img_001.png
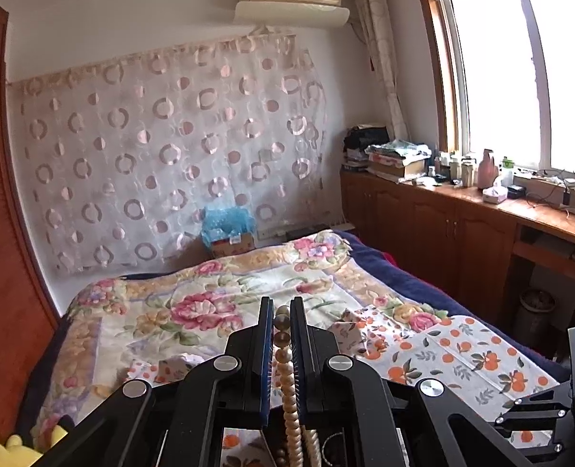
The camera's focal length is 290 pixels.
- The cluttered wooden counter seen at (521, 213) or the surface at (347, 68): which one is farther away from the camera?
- The surface at (347, 68).
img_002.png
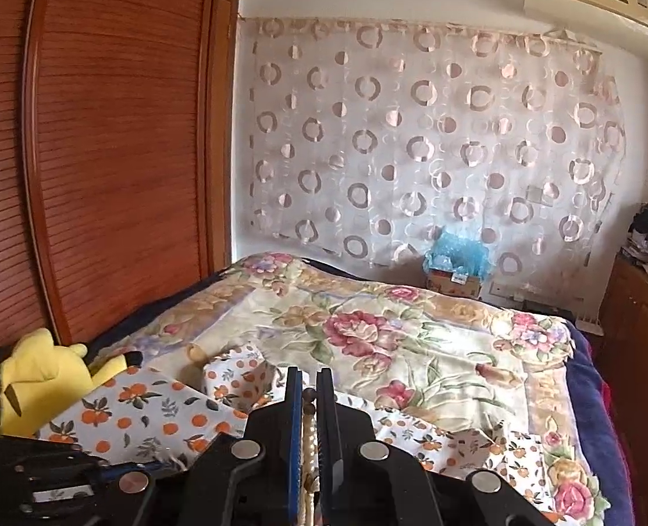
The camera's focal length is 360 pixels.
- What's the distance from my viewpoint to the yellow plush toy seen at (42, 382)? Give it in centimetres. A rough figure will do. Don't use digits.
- Fifty-three centimetres.
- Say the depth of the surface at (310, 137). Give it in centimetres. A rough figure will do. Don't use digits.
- Two hundred six centimetres.
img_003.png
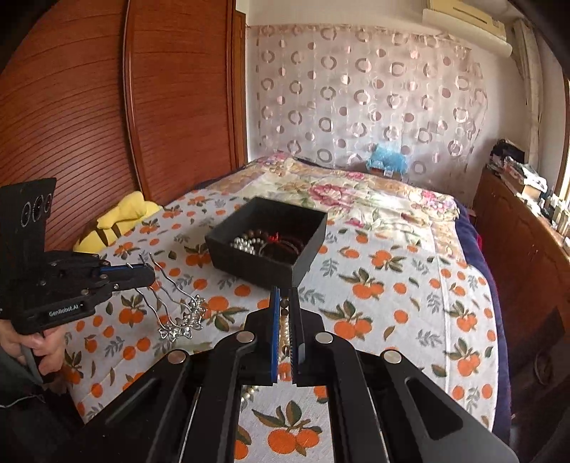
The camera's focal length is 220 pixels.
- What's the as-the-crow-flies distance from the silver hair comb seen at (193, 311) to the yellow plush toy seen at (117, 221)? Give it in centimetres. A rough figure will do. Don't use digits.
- Fifty-seven centimetres.
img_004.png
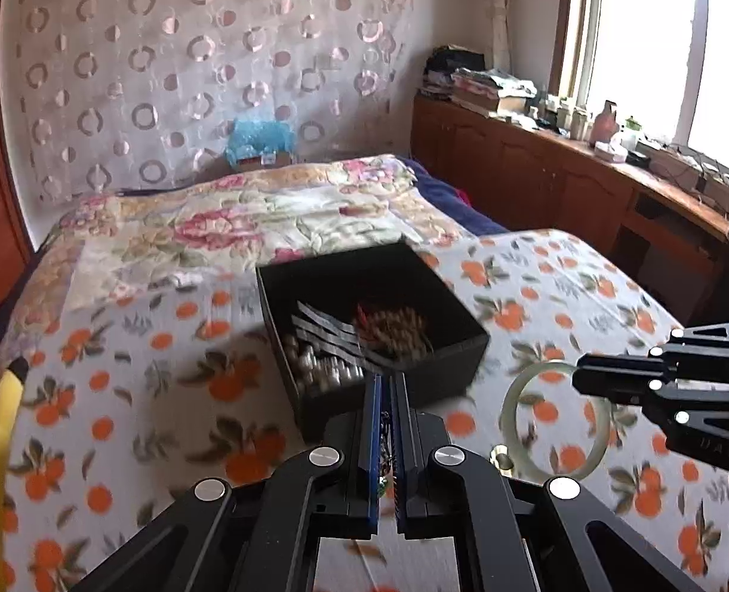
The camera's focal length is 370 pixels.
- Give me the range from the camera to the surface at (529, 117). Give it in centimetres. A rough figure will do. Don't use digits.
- One hundred fifty-five centimetres.
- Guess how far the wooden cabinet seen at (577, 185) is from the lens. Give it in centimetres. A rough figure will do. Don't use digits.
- One hundred twenty-three centimetres.
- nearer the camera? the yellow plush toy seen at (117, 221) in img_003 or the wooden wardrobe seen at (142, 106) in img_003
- The yellow plush toy.
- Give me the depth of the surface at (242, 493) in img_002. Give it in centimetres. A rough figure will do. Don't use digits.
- Six centimetres.
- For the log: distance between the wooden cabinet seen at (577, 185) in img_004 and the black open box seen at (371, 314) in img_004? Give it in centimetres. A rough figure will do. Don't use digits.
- One hundred thirty-four centimetres.
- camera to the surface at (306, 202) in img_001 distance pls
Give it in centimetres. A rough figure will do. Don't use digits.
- Two hundred twenty-six centimetres.
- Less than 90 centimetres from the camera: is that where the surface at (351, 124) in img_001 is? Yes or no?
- No.
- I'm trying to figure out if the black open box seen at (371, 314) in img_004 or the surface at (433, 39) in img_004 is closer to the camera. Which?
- The black open box seen at (371, 314) in img_004.
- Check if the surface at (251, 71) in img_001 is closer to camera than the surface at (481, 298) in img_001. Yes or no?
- No.
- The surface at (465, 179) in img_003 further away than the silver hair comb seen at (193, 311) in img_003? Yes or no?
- Yes.
